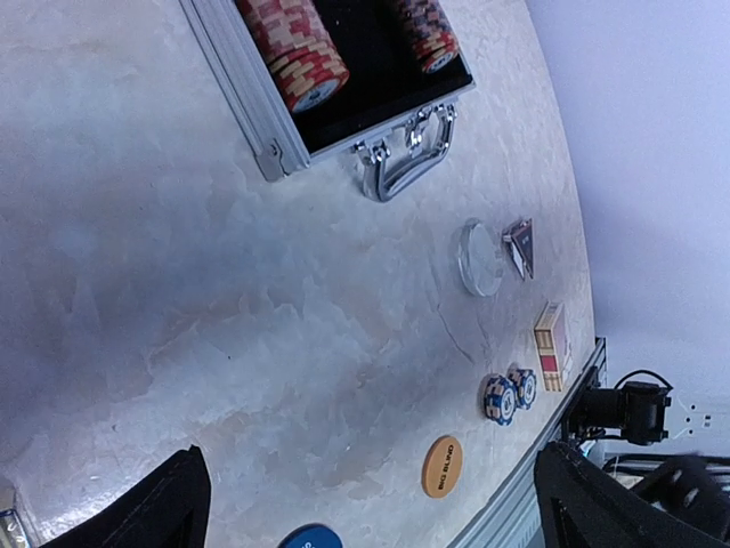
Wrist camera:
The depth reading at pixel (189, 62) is 159mm.
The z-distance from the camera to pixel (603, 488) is 64mm.
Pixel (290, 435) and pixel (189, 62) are 187mm apart.
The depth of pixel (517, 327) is 381mm.
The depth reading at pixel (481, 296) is 325mm.
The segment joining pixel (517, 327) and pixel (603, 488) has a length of 333mm.
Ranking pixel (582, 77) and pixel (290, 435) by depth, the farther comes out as pixel (582, 77).
